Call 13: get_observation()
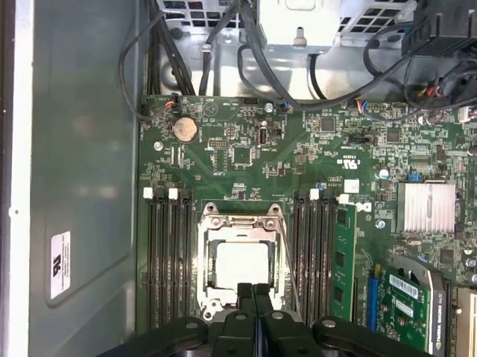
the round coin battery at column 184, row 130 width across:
0.8 inches
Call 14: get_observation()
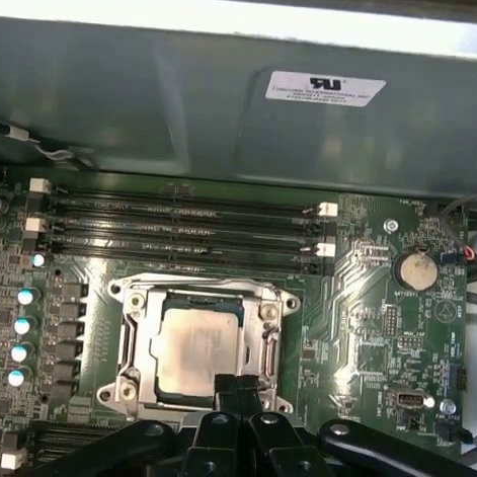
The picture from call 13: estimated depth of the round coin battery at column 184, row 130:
9.8 inches
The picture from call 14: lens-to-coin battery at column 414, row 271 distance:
8.3 inches
